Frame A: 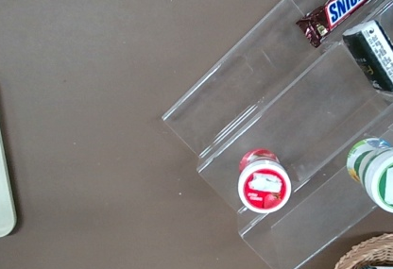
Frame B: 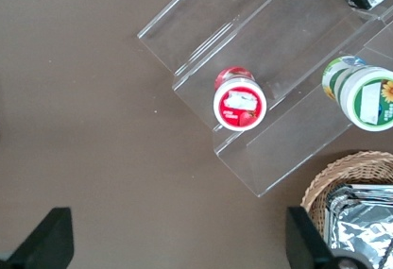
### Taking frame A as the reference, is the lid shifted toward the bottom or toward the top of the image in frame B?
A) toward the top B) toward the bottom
A

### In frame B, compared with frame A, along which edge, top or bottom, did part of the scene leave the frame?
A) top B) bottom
A

